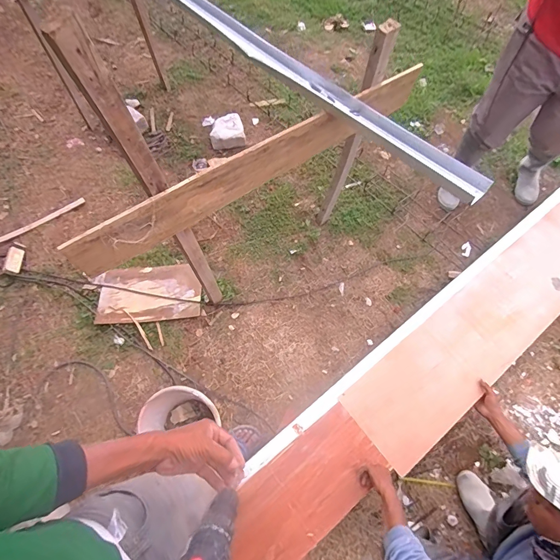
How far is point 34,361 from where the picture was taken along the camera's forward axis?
152.3cm

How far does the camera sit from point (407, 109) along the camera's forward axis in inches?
85.38

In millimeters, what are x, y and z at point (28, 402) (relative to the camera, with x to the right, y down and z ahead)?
(-1021, 498, 1444)

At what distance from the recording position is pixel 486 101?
144.0cm

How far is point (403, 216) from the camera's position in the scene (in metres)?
1.832

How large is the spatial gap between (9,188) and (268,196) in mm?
1388

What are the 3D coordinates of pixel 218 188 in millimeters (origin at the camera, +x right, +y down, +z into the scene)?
(-179, -266, 1039)

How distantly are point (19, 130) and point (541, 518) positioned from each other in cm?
296.0

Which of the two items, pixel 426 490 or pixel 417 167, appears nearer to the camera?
pixel 426 490

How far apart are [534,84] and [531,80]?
0.070ft

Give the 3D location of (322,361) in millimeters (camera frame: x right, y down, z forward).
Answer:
(184, 349, 1529)

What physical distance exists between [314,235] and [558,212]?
1096mm

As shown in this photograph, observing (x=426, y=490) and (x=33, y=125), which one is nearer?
(x=426, y=490)

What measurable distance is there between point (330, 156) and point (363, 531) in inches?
70.63

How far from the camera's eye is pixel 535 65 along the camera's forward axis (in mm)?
1207

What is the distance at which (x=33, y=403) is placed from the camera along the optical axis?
1.451 metres

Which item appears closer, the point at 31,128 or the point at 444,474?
the point at 444,474

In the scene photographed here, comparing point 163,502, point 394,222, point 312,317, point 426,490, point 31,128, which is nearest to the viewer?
point 163,502

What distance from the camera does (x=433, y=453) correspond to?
1350mm

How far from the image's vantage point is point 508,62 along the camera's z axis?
50.22 inches

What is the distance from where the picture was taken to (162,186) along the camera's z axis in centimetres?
92.9

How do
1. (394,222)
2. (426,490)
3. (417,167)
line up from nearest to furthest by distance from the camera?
(426,490), (394,222), (417,167)

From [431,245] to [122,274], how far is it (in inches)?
59.69
